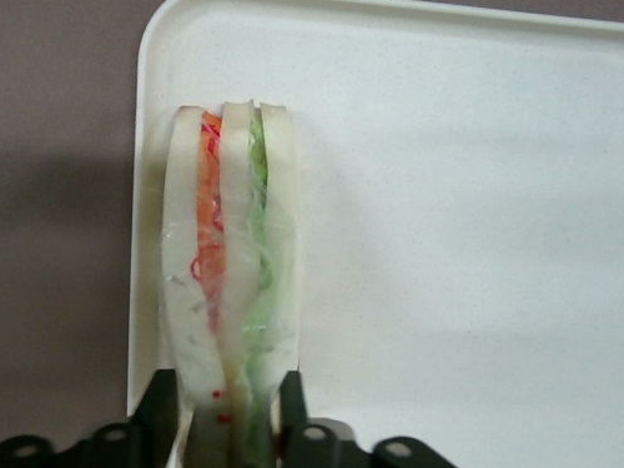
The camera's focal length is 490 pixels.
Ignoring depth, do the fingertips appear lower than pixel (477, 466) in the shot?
no
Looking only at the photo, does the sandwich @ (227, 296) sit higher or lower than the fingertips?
higher
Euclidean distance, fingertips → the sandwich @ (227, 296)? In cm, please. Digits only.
4.2
